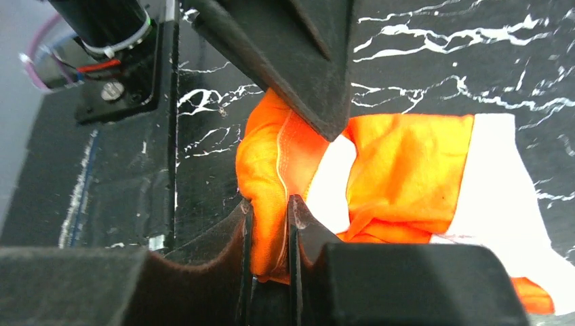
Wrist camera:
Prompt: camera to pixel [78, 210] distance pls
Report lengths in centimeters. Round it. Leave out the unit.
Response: 20

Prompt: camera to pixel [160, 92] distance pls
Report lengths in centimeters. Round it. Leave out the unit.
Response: 25

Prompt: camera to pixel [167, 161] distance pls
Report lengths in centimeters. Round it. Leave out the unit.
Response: 21

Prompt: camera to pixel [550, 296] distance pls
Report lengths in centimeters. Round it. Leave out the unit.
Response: 12

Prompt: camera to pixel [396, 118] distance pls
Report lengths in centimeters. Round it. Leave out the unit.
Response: 16

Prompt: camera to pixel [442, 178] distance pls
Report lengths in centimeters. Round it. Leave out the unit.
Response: 14

